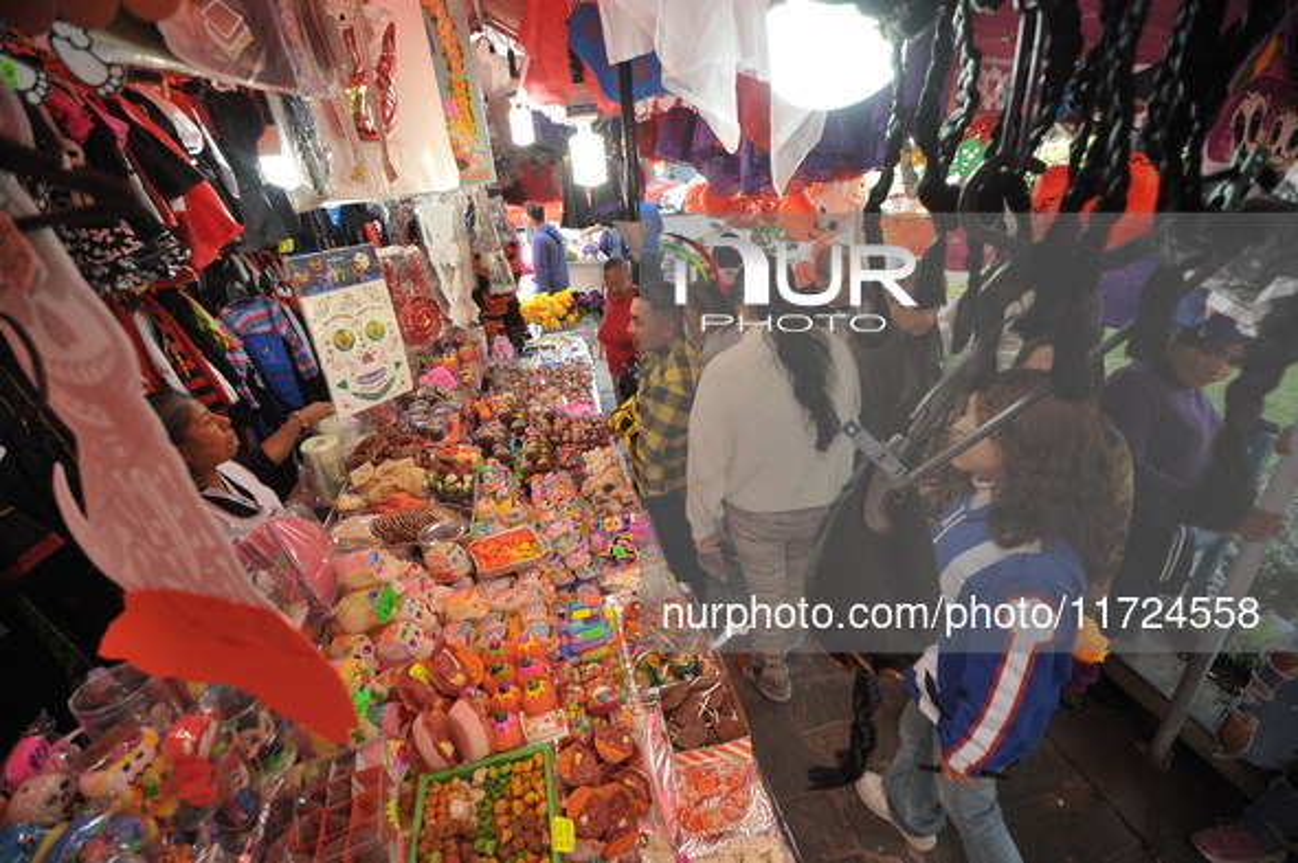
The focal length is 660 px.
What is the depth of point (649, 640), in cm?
275.9
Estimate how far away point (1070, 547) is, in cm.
144.2
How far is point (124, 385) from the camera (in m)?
0.815
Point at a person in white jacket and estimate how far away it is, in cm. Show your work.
Position in the image: (771, 464)
Endpoints: (763, 692), (771, 266)
Apparent span = sqrt((771 - 763)^2 + (692 - 266)^2) = 426 px
Real span: about 159.4 cm
Depth = focal length * real span / apparent span = 660 * 159.4 / 426 = 247.0 cm
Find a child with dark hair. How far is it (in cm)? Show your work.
Position in the image: (998, 655)
Endpoints: (927, 848), (1046, 374)
Apparent span = sqrt((1046 - 927)^2 + (848 - 374)^2) = 489 px
Real span: about 109.2 cm
Depth = focal length * real span / apparent span = 660 * 109.2 / 489 = 147.4 cm
